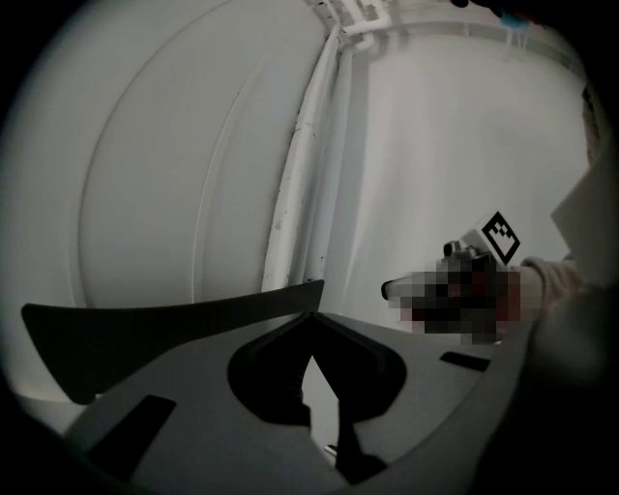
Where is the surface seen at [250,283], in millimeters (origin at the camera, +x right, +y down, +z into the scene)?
(-205, 131, 466)

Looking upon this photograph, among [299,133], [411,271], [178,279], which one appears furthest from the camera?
[411,271]

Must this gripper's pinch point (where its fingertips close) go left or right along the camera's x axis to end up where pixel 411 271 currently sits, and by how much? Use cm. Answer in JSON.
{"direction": "right", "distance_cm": 51.3}

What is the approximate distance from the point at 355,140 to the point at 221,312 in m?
1.120

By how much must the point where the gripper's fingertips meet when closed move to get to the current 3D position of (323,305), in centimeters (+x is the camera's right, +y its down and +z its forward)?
(7.8, 33.8, 80.2)

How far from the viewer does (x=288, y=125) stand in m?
0.459

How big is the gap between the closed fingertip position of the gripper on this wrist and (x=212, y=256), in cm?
36.4

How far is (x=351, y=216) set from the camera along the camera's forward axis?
33.08 inches

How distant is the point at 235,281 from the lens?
42.1 cm

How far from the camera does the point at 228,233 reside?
1.245ft

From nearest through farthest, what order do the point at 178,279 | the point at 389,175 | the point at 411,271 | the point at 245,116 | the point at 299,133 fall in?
1. the point at 178,279
2. the point at 245,116
3. the point at 299,133
4. the point at 411,271
5. the point at 389,175

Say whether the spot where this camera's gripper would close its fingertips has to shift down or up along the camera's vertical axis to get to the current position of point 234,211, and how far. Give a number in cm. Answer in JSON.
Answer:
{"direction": "up", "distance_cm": 15.0}

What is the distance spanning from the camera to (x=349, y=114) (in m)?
0.840

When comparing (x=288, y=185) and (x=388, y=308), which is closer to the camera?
(x=288, y=185)

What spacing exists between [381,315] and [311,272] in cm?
48.9

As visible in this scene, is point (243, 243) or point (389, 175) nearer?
point (243, 243)

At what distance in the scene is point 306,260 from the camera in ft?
2.081

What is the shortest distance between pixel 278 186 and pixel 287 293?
365 mm

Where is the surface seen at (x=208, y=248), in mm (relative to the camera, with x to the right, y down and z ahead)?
(-268, 9, 339)

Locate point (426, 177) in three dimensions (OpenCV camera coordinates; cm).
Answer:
(62.6, -36.9, 62.6)

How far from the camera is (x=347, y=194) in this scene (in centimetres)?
85.2

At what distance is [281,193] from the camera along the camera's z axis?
0.455 metres

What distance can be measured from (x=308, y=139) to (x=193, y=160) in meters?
0.346

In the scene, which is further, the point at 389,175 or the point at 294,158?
the point at 389,175

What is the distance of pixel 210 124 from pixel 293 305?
577 mm

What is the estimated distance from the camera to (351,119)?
83.4 cm

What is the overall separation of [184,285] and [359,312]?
0.832 meters
